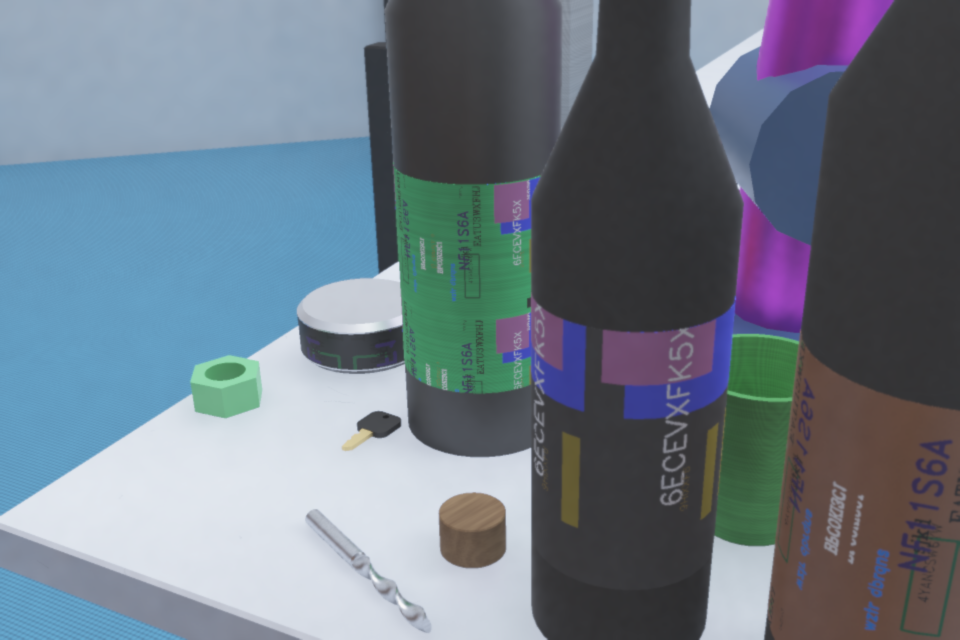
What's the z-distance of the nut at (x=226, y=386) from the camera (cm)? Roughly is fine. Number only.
60
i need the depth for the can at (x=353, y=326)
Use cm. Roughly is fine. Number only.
64
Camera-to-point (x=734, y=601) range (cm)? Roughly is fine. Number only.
45
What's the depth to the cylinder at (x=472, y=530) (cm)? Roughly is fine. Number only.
46
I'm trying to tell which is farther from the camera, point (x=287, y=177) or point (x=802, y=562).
point (x=287, y=177)
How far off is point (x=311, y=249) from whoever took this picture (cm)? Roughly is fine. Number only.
285
